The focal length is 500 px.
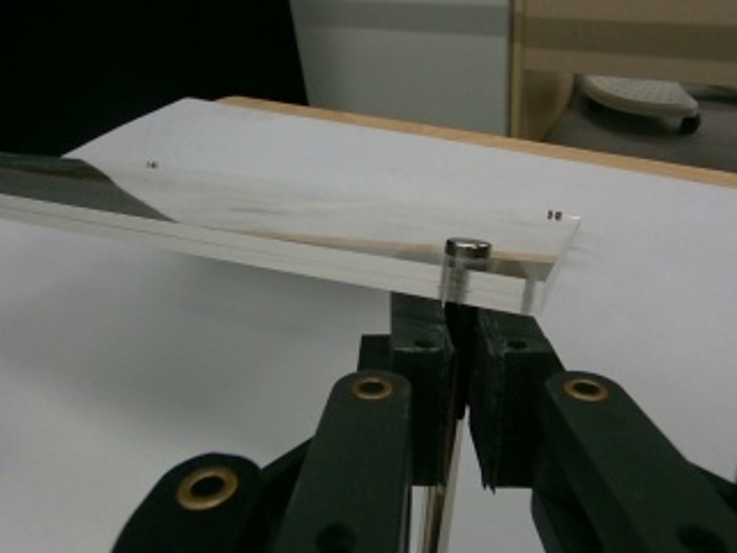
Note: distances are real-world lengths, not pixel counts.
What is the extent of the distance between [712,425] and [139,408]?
25.9 cm

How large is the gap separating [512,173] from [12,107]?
866mm

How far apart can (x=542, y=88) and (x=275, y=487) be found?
64.85 inches

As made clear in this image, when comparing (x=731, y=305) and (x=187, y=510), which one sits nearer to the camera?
(x=187, y=510)

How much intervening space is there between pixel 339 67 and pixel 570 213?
1.270 metres

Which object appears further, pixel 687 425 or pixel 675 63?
pixel 675 63

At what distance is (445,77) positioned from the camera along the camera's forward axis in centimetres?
138.1

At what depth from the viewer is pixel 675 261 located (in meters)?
0.272

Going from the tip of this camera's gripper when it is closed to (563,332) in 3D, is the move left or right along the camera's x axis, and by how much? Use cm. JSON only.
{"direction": "right", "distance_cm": 8.1}

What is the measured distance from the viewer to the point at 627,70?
117.2 cm

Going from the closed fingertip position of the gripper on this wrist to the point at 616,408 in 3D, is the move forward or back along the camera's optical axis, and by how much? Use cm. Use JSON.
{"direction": "back", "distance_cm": 4.8}

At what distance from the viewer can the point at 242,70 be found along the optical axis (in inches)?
47.66

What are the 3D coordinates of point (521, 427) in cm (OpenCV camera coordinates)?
(2.4, 2.3, 7.6)

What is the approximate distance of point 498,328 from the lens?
0.083m

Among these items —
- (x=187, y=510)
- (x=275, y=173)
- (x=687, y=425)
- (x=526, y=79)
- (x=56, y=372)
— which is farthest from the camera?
(x=526, y=79)

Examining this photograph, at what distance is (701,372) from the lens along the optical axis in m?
0.215

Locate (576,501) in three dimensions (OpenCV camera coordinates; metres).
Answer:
(0.027, 0.029, 0.063)

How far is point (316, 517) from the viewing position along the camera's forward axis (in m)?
0.049

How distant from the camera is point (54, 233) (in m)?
0.400

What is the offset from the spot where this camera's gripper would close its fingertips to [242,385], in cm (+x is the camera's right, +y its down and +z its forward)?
(-7.9, 4.8, 14.1)

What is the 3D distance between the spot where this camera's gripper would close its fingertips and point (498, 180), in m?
0.277

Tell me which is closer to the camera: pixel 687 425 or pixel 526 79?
pixel 687 425

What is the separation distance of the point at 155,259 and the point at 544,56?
4.029 ft

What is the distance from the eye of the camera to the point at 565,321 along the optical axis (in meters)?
0.252

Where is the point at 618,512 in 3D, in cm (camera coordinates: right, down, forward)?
(2.5, 2.4, 4.8)

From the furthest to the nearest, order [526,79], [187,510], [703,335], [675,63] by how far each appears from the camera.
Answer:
[526,79] > [675,63] > [703,335] > [187,510]

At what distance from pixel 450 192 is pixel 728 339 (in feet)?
0.651
